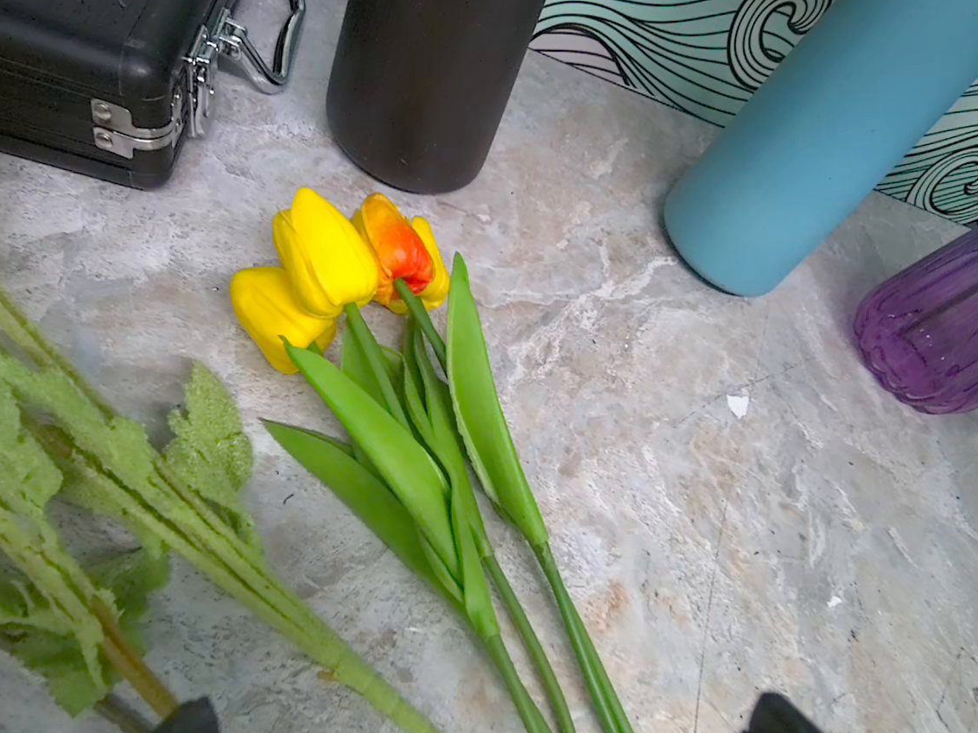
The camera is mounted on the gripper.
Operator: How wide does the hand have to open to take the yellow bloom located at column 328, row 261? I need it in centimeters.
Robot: 3.1 cm.
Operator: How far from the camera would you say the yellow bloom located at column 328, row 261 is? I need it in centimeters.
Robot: 22.1 cm.
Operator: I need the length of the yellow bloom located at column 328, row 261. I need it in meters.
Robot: 0.045 m.
